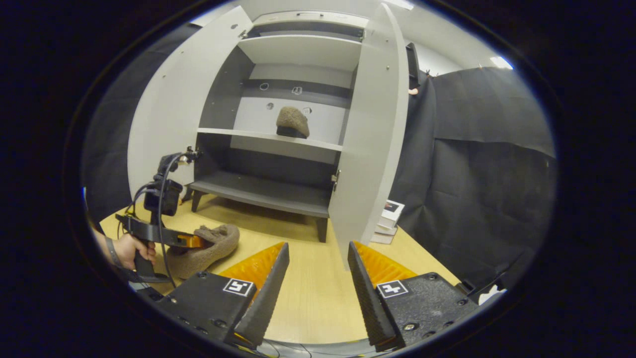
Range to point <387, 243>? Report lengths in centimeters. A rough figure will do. Close to 51 cm.
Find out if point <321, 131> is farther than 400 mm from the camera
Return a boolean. true
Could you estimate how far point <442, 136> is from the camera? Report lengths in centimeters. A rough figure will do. 82 cm or so.
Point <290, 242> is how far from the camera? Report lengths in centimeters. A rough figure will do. 42 cm or so.
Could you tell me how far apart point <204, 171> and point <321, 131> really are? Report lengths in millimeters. Estimated: 500 mm.
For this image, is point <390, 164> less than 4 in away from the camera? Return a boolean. false
